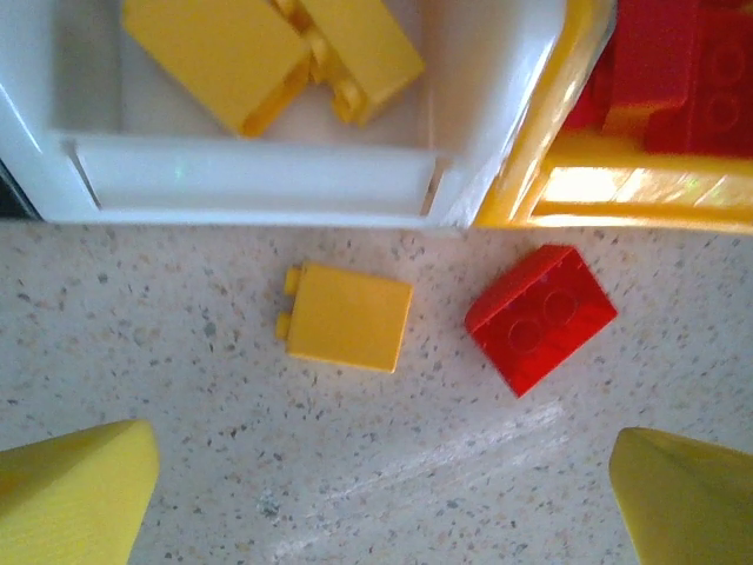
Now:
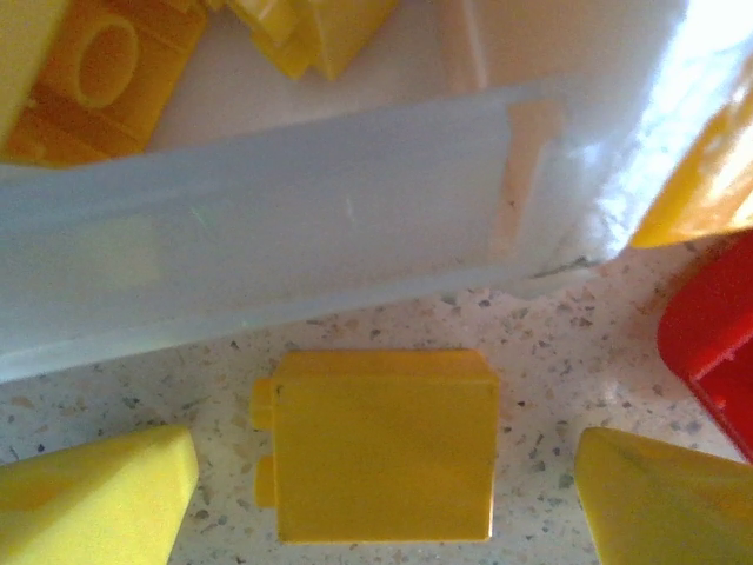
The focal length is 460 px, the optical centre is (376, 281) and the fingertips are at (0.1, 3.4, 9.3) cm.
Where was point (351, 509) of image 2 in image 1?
[328, 340]
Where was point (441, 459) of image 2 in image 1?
[378, 321]
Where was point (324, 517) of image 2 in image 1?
[313, 342]
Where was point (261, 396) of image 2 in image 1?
[292, 274]
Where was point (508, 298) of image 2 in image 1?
[425, 257]
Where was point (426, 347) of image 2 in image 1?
[377, 274]
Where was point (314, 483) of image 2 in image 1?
[312, 322]
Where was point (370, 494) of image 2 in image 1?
[339, 334]
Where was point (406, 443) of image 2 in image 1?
[362, 309]
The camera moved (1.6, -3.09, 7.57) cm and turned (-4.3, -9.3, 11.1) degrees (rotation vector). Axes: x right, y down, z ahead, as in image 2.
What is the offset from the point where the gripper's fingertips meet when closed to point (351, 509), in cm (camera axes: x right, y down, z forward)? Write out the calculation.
Match in image 1: (328, 340)
Lens distortion: small
Corrected for the turn = (328, 340) rotated by (4.3, 9.3, -11.1) degrees = (411, 306)
Disparity in y = 306 - 509 = -203 px
Pixels from centre = 306 - 281 = 25 px
Depth = (focal length * move down - pixels from centre * move ahead) / disparity = (460 * (-3.09) - 25 * 7.57) / (-203) = (-1421.4 - 189.25) / (-203) = -1610.65 / (-203) = 7.9 cm
Right of the camera = (x - centre x) * depth / focal length = (351 - 376) * 7.9 / 460 = -0.4 cm
Down from the camera = (y - centre y) * depth / focal length = (509 - 281) * 7.9 / 460 = 3.9 cm
Offset = (right, down, depth) - fingertips = (-0.4, 3.9, 7.9) - (0.1, 3.4, 9.3) = (-0.5, 0.5, -1.4) cm
Between the fingers? yes
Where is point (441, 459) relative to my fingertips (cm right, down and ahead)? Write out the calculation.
Match in image 1: (378, 321)
Lens distortion: small
Corrected for the turn = (378, 321) rotated by (4.3, 9.3, -11.1) degrees = (457, 278)
Disparity in y = 278 - 459 = -181 px
Pixels from centre = 278 - 281 = -3 px
Depth = (focal length * move down - pixels from centre * move ahead) / disparity = (460 * (-3.09) - (-3) * 7.57) / (-181) = (-1421.4 - (-22.71)) / (-181) = -1398.69 / (-181) = 7.7 cm
Right of the camera = (x - centre x) * depth / focal length = (441 - 376) * 7.7 / 460 = 1.1 cm
Down from the camera = (y - centre y) * depth / focal length = (459 - 281) * 7.7 / 460 = 3.0 cm
Offset = (right, down, depth) - fingertips = (1.1, 3.0, 7.7) - (0.1, 3.4, 9.3) = (1.0, -0.4, -1.6) cm
Between the fingers? maybe
